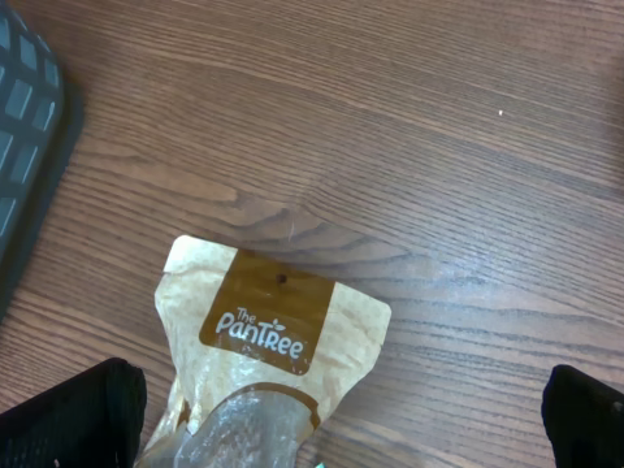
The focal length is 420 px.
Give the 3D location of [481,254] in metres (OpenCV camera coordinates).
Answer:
(0.119, 0.014, 0.289)

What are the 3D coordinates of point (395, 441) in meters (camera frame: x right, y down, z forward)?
(0.057, 0.140, 0.280)

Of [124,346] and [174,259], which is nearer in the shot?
[174,259]

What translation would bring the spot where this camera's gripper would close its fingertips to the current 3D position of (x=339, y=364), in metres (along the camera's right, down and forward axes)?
(0.012, 0.047, 0.165)

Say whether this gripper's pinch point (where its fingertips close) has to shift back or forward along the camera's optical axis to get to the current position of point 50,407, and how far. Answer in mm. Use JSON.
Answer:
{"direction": "back", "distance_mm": 22}

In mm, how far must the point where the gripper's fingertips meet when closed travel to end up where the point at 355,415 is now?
211

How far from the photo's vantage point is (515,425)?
0.892 ft

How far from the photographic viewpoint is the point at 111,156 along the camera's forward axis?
0.329 meters

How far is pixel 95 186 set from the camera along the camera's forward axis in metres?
0.327

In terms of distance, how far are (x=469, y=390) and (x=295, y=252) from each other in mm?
152

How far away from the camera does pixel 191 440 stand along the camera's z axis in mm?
242

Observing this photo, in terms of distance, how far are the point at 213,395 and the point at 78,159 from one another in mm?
210

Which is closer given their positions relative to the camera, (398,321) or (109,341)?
(398,321)

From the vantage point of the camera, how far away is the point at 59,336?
316 millimetres

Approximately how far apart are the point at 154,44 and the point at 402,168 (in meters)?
0.217

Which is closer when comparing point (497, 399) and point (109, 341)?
point (497, 399)

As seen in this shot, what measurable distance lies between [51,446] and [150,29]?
0.342 m

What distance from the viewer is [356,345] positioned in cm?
26.7

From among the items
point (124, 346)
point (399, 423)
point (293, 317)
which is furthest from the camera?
point (124, 346)

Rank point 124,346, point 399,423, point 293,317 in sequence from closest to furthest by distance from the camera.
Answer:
point 293,317 → point 399,423 → point 124,346

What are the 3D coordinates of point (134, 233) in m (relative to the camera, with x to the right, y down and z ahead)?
(-0.130, 0.000, 0.319)

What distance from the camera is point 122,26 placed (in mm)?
343

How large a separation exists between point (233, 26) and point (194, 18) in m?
0.032

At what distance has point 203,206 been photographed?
1.037 feet

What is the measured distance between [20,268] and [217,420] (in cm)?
19.4

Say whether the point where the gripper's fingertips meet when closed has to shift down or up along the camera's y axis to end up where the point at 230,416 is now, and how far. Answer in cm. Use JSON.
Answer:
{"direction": "down", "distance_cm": 7.0}

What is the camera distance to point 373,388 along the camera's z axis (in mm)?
286
